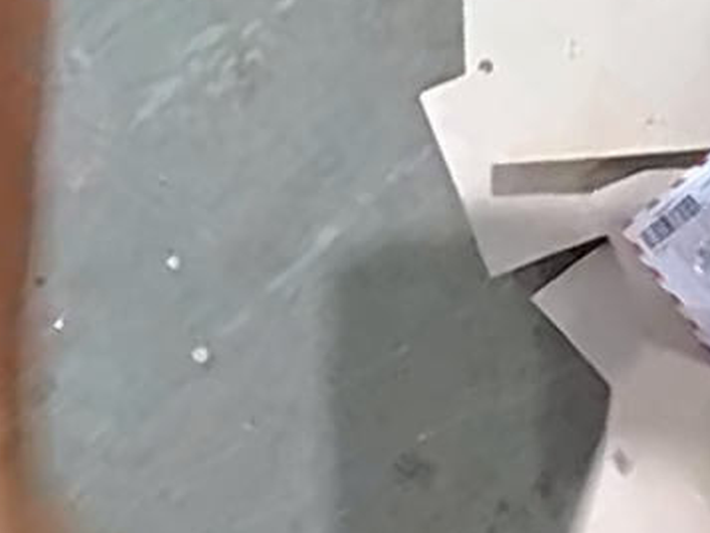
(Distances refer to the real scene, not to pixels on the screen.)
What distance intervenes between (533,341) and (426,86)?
111 millimetres

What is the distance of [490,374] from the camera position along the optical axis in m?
0.464

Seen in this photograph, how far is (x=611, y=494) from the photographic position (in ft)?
1.366

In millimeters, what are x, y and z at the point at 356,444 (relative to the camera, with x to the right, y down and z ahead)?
(1, 67, 459)

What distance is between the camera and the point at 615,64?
46.5 cm

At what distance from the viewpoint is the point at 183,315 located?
47.5cm

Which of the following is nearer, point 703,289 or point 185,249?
point 703,289

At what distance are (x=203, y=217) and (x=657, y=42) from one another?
186 mm

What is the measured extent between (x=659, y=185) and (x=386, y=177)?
0.107 meters

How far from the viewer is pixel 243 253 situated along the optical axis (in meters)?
0.482

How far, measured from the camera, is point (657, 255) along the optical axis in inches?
17.13

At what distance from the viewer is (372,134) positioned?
496mm

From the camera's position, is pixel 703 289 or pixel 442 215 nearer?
pixel 703 289

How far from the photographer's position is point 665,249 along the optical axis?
17.07 inches

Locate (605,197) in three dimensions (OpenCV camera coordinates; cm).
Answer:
(9.3, -2.6, 45.6)

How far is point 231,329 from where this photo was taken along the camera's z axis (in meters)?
0.473

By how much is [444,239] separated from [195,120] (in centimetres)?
11.1

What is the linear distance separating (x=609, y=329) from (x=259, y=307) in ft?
0.437

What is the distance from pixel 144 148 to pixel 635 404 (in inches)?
8.57

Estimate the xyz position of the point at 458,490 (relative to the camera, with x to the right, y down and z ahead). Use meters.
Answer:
(0.038, 0.083, 0.451)
